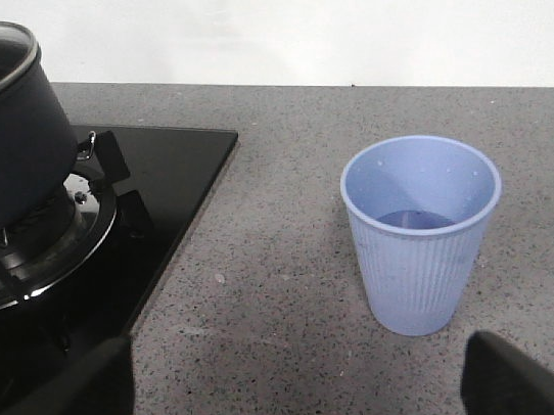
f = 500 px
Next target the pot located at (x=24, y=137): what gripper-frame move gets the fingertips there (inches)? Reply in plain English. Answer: I can touch the pot with my fingertips by moving 7.0 inches left, 0.6 inches up and 9.1 inches forward.
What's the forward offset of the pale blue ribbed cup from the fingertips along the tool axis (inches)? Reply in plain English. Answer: The fingertips would draw level with the pale blue ribbed cup after a forward move of 5.3 inches.
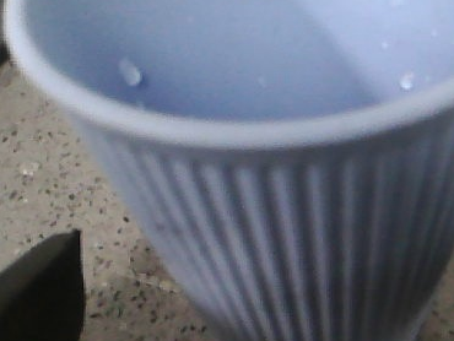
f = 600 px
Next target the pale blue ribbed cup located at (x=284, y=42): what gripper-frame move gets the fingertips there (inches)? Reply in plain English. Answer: I can touch the pale blue ribbed cup with my fingertips by moving 0.1 inches left, 1.5 inches up and 1.4 inches forward.
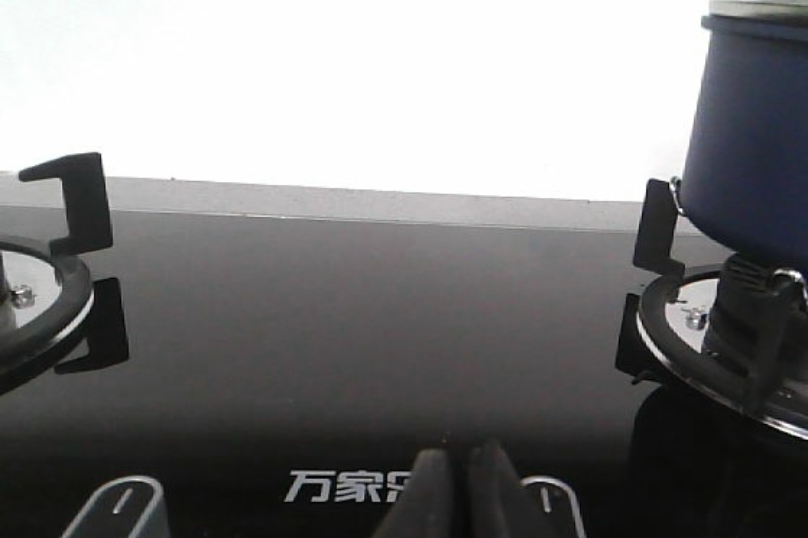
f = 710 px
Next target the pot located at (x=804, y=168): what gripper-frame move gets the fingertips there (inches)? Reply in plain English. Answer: I can touch the pot with my fingertips by moving 4.8 inches right, 1.0 inches up and 6.1 inches forward.
